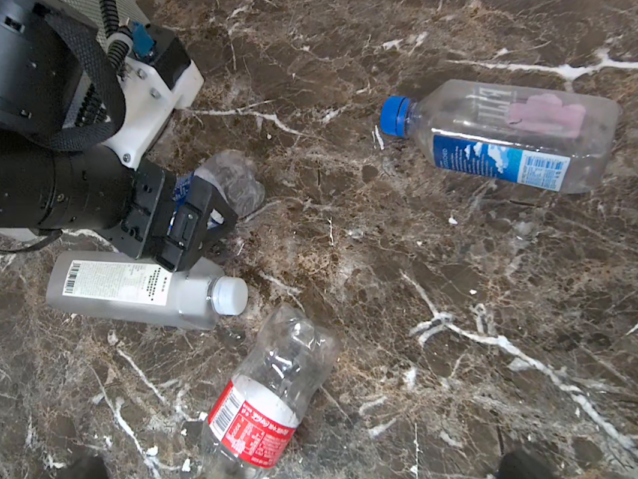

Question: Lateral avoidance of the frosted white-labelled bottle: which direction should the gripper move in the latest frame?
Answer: right

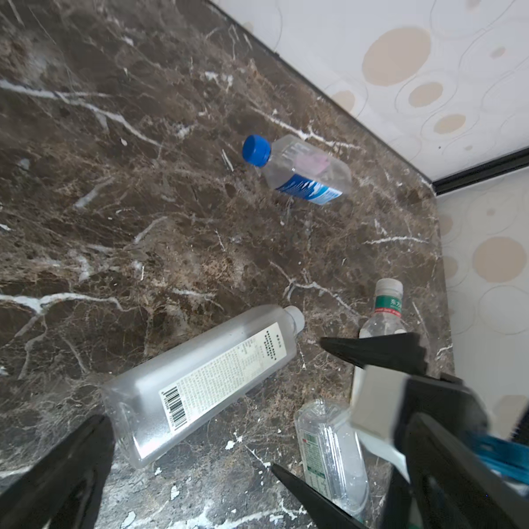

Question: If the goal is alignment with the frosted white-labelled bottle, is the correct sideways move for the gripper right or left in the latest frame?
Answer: left

